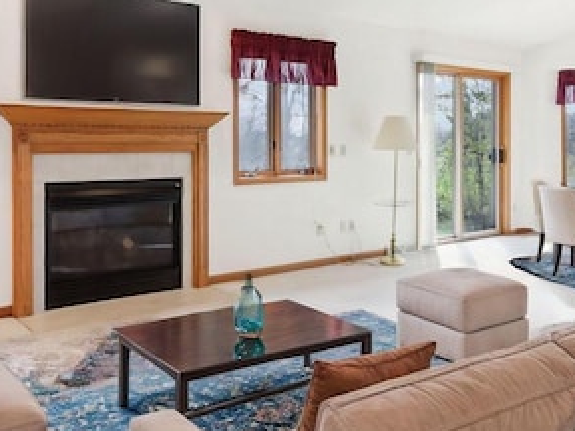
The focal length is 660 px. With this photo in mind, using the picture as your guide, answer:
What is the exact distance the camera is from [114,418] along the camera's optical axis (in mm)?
2947

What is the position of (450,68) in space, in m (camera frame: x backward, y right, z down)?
(-7.43, 1.84, -1.68)

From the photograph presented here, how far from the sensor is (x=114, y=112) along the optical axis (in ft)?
15.3

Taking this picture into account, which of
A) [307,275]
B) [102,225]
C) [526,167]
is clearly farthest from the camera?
[526,167]

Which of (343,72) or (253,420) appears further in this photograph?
(343,72)

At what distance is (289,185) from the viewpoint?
19.8 ft

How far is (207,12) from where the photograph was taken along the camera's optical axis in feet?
17.3

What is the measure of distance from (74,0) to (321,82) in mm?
2410

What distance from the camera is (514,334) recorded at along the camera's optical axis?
3688mm

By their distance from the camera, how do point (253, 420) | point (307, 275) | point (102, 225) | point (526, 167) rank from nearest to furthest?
point (253, 420)
point (102, 225)
point (307, 275)
point (526, 167)

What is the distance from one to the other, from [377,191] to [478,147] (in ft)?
6.39

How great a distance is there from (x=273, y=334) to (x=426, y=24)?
4714 mm

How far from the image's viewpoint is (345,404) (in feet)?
3.89

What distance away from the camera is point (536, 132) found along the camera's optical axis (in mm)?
8339

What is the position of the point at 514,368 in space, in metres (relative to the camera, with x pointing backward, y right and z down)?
(-1.36, 0.44, 0.29)

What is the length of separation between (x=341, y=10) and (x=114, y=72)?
2346 millimetres

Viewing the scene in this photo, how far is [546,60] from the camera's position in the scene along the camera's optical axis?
8125 mm

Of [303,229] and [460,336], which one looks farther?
[303,229]

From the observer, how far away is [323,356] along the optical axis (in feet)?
12.6

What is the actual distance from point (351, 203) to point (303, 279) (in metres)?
1.13

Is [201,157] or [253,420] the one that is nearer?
[253,420]

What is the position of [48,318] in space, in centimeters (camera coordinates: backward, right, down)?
(-444, -160, 68)

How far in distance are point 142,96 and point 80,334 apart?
1.85m
